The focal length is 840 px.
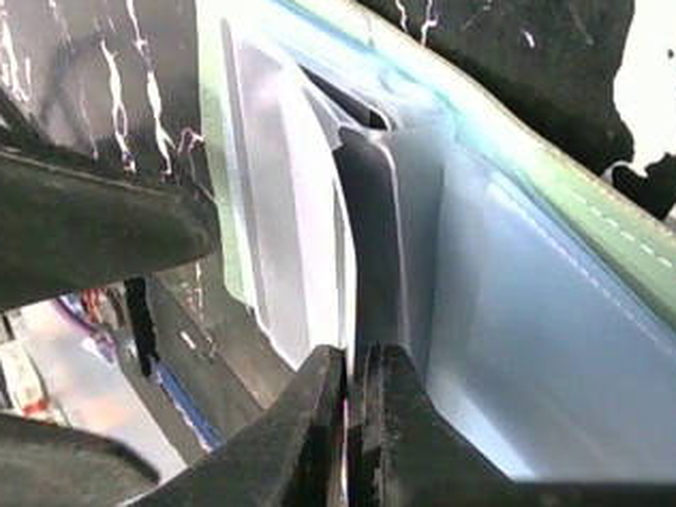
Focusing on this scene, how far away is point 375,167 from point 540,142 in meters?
0.027

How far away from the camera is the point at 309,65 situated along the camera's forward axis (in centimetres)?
15.1

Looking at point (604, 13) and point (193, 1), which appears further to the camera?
point (193, 1)

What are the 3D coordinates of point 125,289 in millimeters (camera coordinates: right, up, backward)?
(-90, -15, -366)

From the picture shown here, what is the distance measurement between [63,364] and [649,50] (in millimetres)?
627

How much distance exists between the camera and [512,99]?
125 millimetres

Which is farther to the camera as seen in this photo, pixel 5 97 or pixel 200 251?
pixel 5 97

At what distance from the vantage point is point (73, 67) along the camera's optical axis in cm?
31.8

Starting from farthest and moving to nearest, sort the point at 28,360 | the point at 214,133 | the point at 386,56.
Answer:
the point at 28,360 → the point at 214,133 → the point at 386,56

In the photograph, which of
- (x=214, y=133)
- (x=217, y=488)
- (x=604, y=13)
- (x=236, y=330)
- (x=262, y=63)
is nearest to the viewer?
(x=217, y=488)

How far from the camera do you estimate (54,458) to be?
13.0cm

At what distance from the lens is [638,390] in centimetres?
11.1

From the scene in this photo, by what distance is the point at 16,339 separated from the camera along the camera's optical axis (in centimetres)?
89.2

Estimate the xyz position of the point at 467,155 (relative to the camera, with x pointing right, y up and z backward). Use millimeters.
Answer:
(20, 15, -130)

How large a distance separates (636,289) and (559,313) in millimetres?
14

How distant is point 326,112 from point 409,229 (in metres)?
0.024

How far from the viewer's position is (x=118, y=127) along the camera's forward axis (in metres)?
0.299

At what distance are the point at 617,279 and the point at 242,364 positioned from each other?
19.1 centimetres

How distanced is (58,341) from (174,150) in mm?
421

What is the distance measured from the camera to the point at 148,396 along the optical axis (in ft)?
1.432

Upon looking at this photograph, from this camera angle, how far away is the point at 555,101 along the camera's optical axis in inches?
4.61

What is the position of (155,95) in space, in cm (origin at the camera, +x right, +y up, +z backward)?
(-5.4, 4.7, -25.5)

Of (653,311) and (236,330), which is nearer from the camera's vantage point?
(653,311)
